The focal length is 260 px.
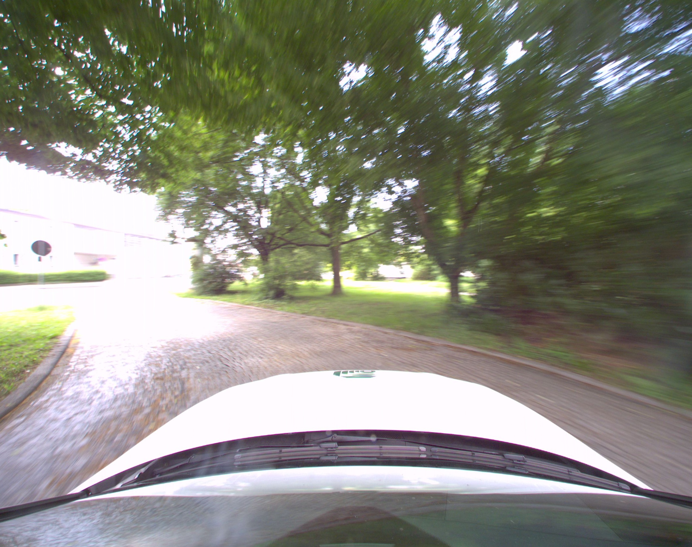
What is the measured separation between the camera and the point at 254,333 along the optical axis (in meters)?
6.43

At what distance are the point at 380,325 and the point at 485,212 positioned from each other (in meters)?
3.68

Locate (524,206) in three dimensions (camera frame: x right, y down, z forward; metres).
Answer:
(3.14, -1.18, 4.68)

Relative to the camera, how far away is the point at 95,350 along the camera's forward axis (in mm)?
5367

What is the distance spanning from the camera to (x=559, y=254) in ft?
15.6

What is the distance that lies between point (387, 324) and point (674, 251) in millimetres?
5025

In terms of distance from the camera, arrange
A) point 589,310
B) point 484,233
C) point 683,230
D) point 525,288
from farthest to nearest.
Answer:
point 484,233 > point 525,288 > point 589,310 > point 683,230

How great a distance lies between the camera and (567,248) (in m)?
4.78

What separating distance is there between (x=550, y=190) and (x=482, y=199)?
2.58 meters

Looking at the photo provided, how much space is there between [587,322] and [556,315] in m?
0.40

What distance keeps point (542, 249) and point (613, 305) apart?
1375 millimetres

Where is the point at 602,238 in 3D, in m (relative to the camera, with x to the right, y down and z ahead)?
(4.49, -0.59, 4.62)

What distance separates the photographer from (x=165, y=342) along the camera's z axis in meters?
5.83

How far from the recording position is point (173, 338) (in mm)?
6108

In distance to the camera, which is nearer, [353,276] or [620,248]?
[620,248]

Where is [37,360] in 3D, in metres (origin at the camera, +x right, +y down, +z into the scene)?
(-5.49, 1.52, 4.54)

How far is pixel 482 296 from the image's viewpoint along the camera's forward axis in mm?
5959

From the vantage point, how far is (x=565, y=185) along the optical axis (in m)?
2.96

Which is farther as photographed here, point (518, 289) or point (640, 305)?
point (518, 289)

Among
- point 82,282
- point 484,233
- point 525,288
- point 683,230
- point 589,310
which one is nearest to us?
point 683,230

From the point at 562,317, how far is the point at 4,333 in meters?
12.2

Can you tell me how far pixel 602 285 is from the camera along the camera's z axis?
158 inches

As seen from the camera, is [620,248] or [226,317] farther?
[226,317]
